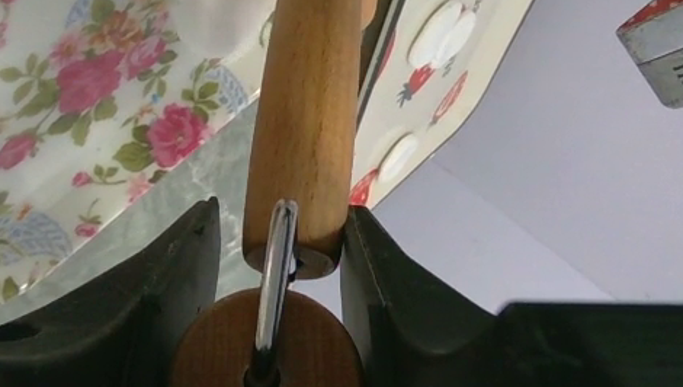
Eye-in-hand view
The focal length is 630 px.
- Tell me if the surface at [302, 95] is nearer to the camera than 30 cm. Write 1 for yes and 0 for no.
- 1
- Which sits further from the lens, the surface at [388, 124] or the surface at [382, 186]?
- The surface at [382, 186].
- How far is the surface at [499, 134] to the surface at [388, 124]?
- 26.9 cm.
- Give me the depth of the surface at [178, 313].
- 10.5 cm.
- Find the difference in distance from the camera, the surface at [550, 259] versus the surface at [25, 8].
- 62.0 cm.
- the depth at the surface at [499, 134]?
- 73.1 cm.
